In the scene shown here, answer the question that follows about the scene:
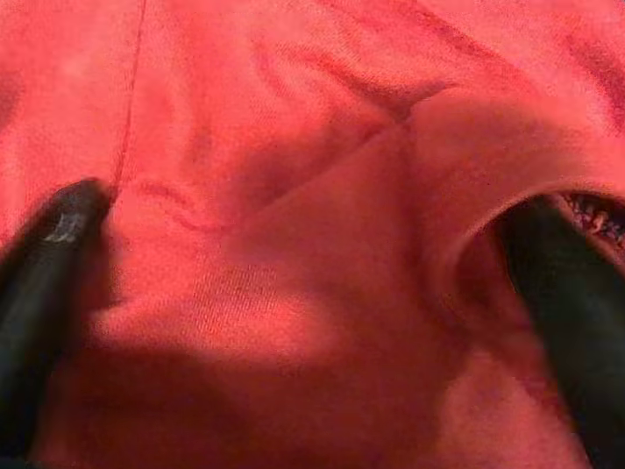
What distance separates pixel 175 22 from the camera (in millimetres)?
125

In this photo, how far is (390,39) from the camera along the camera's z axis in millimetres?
131

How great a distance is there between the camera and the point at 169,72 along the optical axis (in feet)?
0.412

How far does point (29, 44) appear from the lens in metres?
0.126

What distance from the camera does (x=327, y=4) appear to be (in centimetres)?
13.0
